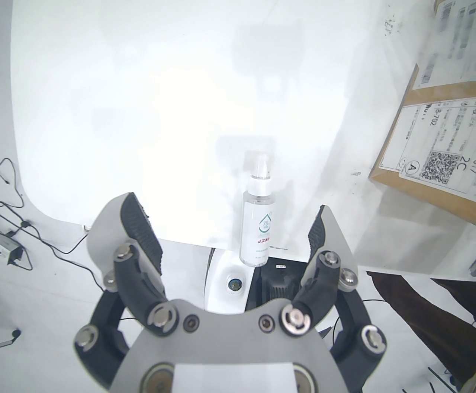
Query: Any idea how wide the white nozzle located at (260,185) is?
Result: Approx. 20 mm
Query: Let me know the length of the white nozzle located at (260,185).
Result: Approx. 44 mm
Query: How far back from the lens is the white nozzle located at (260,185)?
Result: Approx. 195 mm
